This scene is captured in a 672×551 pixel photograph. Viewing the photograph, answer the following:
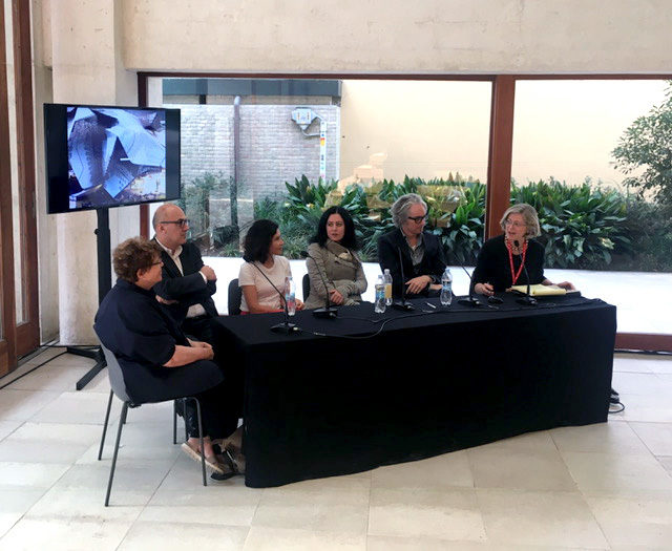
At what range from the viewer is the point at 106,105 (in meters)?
6.20

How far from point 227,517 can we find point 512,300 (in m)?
2.39

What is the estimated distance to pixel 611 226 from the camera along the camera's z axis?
272 inches

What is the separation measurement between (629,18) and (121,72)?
410cm

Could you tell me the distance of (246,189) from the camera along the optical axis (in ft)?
23.3

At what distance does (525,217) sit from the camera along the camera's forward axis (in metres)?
5.55

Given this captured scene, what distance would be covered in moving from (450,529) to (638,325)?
12.7 ft

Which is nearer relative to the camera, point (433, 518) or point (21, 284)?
point (433, 518)

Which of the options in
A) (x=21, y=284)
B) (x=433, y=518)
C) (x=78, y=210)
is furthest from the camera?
(x=21, y=284)

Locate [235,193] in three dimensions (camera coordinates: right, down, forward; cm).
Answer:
(-90, -73, 711)

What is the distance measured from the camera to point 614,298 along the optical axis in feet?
22.8

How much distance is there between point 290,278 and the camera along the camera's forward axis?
17.0 ft

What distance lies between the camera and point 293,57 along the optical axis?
21.2 ft

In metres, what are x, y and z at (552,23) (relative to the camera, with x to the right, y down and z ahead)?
(1.72, -2.00, 6.31)

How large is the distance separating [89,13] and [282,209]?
2244 millimetres

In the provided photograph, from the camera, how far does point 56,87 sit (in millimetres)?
6488

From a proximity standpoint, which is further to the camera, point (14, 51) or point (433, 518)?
point (14, 51)

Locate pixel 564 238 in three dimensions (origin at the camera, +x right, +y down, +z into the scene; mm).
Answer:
(1984, -319, 6914)

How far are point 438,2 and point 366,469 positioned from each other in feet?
12.6

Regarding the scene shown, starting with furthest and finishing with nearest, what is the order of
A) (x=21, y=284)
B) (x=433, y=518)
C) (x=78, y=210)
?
1. (x=21, y=284)
2. (x=78, y=210)
3. (x=433, y=518)

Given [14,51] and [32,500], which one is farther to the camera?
[14,51]

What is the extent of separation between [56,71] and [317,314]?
11.2 feet

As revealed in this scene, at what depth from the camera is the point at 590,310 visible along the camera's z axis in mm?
5023
